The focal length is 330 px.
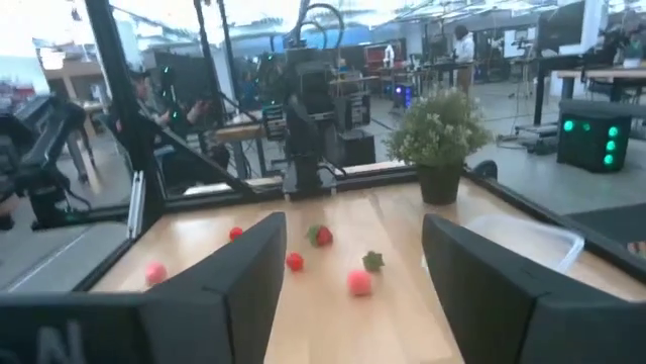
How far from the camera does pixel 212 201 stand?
0.773 m

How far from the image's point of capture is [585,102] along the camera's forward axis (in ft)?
10.389

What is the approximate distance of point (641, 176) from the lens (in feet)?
9.193

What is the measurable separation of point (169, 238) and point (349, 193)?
0.393m

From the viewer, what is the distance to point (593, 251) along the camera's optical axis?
43.1cm

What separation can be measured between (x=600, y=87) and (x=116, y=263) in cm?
456.7

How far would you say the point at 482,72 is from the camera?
13.600 feet

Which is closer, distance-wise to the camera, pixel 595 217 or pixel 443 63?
pixel 595 217

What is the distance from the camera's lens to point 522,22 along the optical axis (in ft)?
13.083

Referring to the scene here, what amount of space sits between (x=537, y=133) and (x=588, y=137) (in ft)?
2.548

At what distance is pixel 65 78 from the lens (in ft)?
11.216

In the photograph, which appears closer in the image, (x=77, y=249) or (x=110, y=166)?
(x=77, y=249)

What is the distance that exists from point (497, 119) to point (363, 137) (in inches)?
99.26

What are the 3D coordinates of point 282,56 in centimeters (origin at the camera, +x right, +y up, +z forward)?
(-7.0, 22.4, 57.9)

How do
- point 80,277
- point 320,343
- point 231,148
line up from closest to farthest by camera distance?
point 320,343 < point 80,277 < point 231,148

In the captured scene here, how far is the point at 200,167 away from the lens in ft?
2.580

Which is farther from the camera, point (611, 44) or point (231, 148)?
point (611, 44)

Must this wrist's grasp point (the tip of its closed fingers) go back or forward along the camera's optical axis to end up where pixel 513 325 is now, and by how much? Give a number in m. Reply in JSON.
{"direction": "back", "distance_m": 0.045}

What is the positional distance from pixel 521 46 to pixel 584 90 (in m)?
0.951

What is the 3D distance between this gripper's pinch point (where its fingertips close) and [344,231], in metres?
0.478

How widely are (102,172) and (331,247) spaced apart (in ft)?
12.447

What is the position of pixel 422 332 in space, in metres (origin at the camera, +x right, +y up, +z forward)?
(0.106, -0.158, 0.340)

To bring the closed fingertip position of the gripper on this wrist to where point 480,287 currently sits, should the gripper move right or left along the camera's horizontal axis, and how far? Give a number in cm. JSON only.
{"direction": "right", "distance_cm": 2.6}

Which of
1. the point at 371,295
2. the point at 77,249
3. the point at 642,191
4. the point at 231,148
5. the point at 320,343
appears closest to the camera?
the point at 320,343

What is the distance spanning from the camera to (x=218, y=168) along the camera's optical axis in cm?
76.1

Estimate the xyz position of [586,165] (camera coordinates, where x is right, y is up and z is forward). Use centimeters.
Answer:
(253.7, 15.8, 307.6)

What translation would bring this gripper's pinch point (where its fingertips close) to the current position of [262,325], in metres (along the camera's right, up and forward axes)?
(-0.026, -0.020, -0.022)
